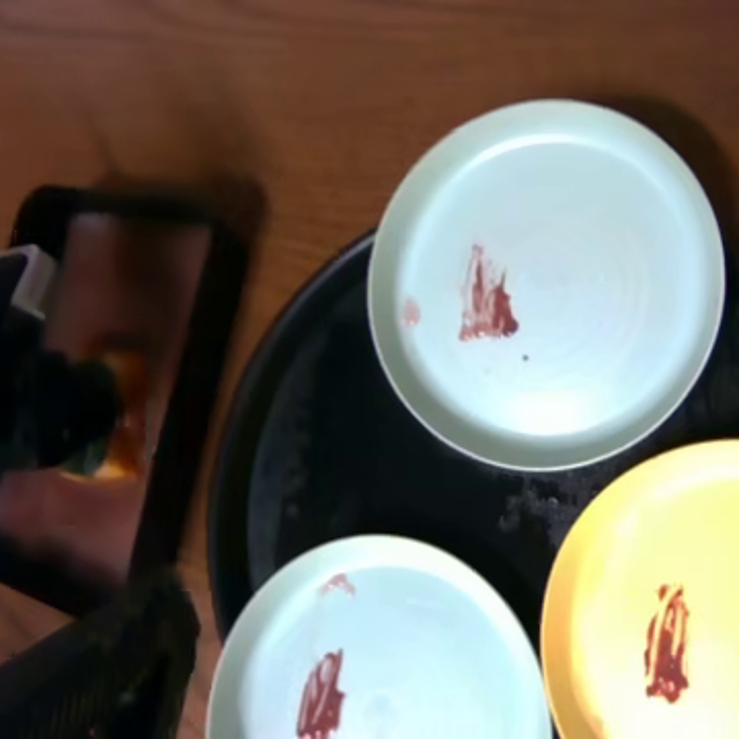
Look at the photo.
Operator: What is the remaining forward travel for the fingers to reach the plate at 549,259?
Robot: approximately 10.7 in
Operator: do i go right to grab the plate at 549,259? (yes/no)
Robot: yes
